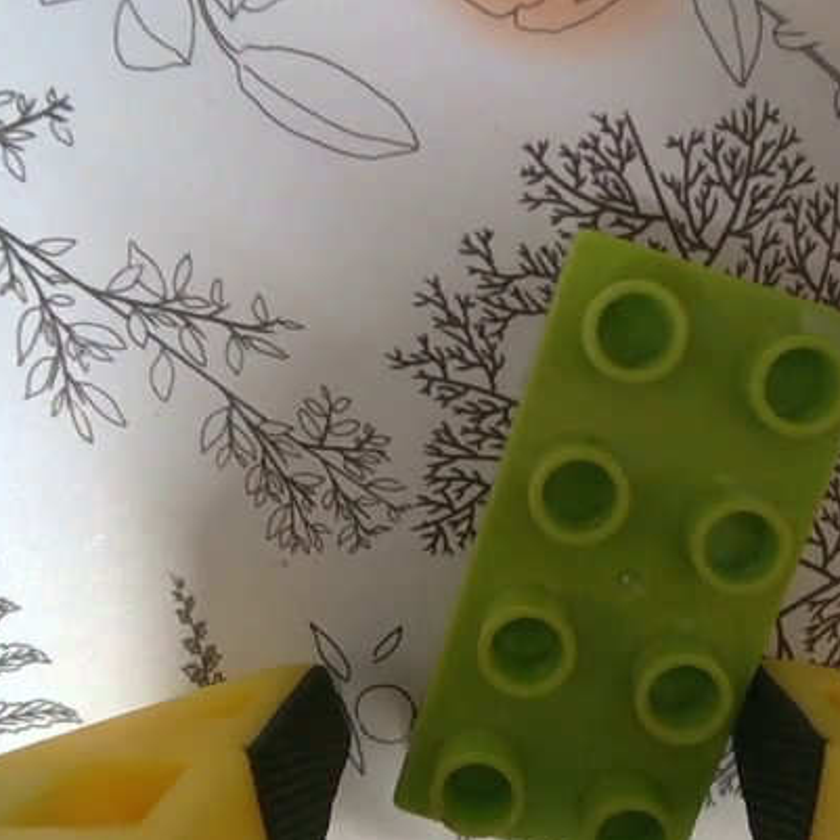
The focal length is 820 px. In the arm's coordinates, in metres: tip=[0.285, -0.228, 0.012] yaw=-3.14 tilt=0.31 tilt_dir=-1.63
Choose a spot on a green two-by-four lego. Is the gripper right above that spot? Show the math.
Green two-by-four lego: pixel (648, 547)
Spot straight below the gripper: (533, 700)
Error right in the picture: about 0.011 m
Error up in the picture: about 0.021 m
Picture right, in the arm's axes = (cos(yaw), sin(yaw)) = (cos(-3.14), sin(-3.14)) = (-1.000, -0.002)
Picture up, in the arm's axes = (-sin(yaw), cos(yaw)) = (0.002, -1.000)
Move = error right * picture right + error up * picture up = 0.011 * (-1.000, -0.002) + 0.021 * (0.002, -1.000) = (-0.011, -0.021) m
New position = tip + move = (0.285, -0.228) + (-0.011, -0.021) = (0.274, -0.249) m
Length of the move = sqrt((-0.011)^2 + (-0.021)^2) = 0.024 m
Lined up (within 0.02 m)? 0.024 >= 0.02, so no
